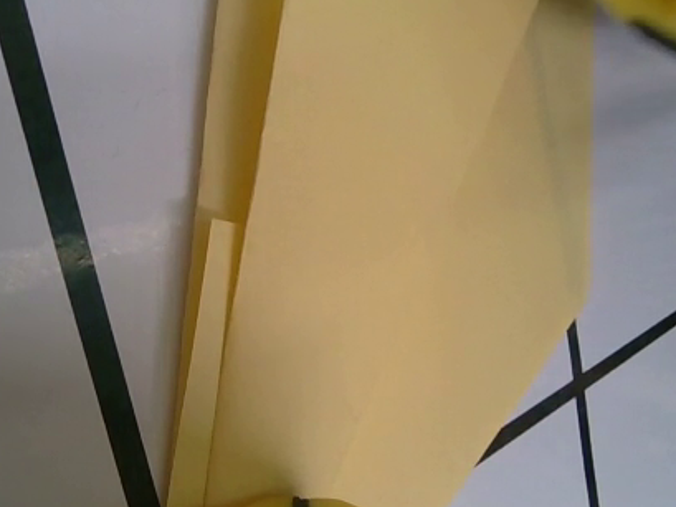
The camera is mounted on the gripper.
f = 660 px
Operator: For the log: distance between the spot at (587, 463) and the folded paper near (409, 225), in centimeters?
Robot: 7.9cm
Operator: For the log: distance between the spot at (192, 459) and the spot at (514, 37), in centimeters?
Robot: 9.7cm
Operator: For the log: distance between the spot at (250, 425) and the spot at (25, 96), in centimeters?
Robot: 5.1cm
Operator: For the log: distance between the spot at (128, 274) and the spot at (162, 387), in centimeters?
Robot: 1.5cm
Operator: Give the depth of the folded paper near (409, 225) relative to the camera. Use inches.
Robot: 4.4in
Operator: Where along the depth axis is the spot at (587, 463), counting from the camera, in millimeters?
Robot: 149mm
